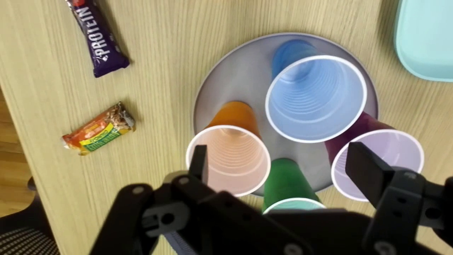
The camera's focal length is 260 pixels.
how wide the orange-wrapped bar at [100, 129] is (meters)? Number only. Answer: 0.042
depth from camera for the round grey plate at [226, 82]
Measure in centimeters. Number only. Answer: 36.4
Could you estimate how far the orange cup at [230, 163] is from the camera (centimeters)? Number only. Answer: 32.9
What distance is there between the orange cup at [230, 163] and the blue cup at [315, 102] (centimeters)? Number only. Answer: 12.8
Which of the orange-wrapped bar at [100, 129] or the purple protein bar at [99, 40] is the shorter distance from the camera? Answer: purple protein bar
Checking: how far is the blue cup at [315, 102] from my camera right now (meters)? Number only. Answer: 0.312
